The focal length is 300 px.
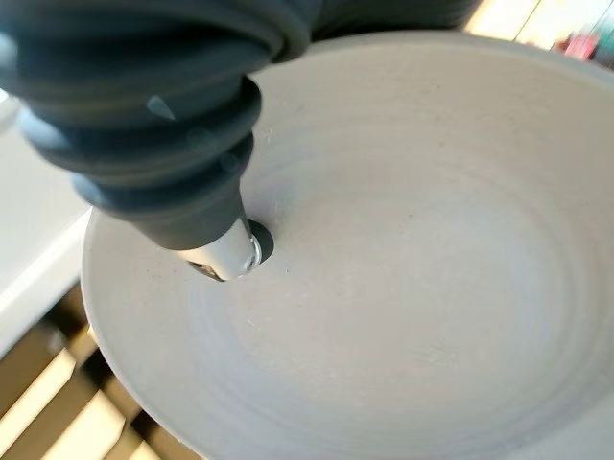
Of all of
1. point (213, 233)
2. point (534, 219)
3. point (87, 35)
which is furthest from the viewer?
point (534, 219)

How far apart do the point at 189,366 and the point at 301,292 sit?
6.5cm

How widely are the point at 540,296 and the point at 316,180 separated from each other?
10.2cm

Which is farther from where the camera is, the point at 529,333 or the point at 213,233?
the point at 529,333

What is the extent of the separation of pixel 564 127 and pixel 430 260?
6.2cm

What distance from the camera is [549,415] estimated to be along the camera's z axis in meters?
0.131

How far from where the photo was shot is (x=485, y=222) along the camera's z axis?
0.116 metres

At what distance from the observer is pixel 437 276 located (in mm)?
130

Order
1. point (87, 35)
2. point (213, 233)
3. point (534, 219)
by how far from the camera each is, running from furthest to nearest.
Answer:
point (534, 219), point (213, 233), point (87, 35)

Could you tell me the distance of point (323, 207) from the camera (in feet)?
0.408

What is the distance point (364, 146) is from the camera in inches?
4.13

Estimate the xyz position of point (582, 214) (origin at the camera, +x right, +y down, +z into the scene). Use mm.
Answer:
(96, -10, 100)

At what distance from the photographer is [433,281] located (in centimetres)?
13.2

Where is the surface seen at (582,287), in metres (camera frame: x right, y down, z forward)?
(0.109, 0.016, 0.114)

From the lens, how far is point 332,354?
0.508ft

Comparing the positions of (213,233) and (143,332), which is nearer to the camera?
(213,233)

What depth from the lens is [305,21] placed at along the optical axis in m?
0.052

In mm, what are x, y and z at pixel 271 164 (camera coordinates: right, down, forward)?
(-8, -30, 113)

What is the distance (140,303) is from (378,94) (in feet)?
0.392

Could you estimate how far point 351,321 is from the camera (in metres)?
0.147

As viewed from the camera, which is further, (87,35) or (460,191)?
(460,191)

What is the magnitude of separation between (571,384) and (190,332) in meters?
0.168

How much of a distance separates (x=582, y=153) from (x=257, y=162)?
0.327 feet
